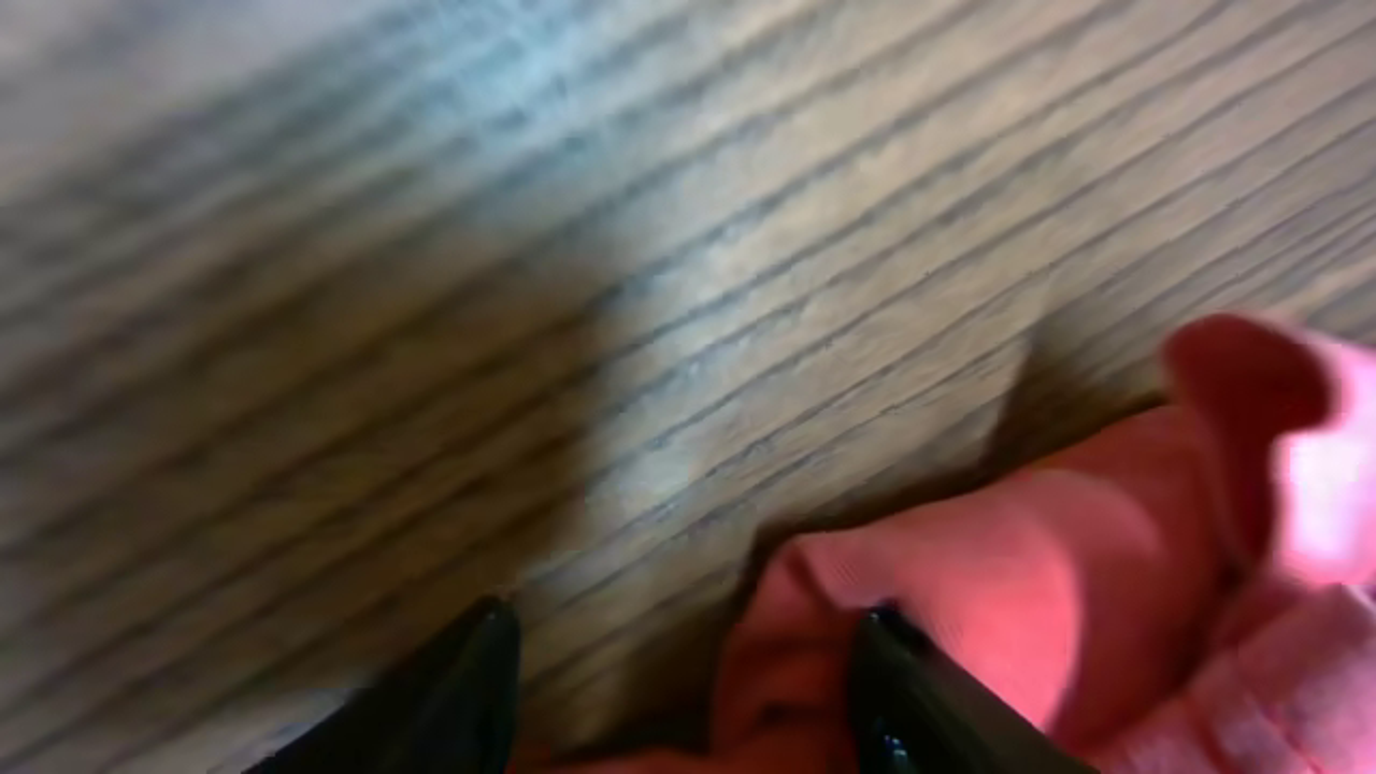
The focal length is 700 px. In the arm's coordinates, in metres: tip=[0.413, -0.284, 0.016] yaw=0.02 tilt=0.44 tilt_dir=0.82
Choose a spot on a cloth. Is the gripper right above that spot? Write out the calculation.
Cloth: pixel (1140, 583)
Where the gripper would land: (658, 595)
Gap right in the image: about 0.067 m
Gap up in the image: about 0.005 m
Image right, in the arm's axes = (cos(yaw), sin(yaw)) = (cos(0.02), sin(0.02)) = (1.000, 0.020)
Image up, in the arm's axes = (-sin(yaw), cos(yaw)) = (-0.020, 1.000)
Move = gap right * image right + gap up * image up = 0.067 * (1.000, 0.020) + 0.005 * (-0.020, 1.000) = (0.067, 0.006) m
New position = tip + move = (0.413, -0.284) + (0.067, 0.006) = (0.480, -0.278) m
Distance to move = sqrt(0.067^2 + 0.006^2) = 0.067 m
Lined up (within 0.02 m)? 0.067 >= 0.02, so no
